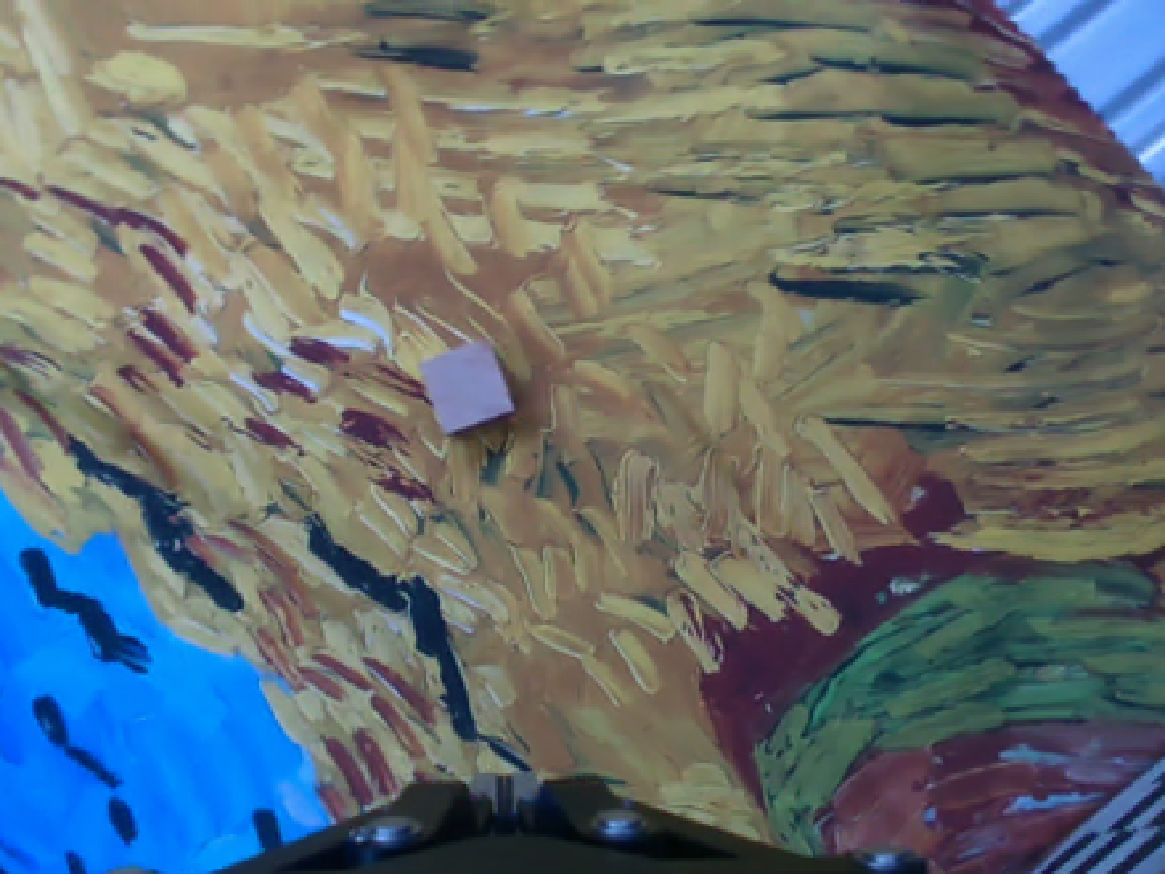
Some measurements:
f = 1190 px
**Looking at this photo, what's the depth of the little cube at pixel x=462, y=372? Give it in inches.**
Its depth is about 18.6 in.

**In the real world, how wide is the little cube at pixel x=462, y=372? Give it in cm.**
Probably around 2.9 cm.

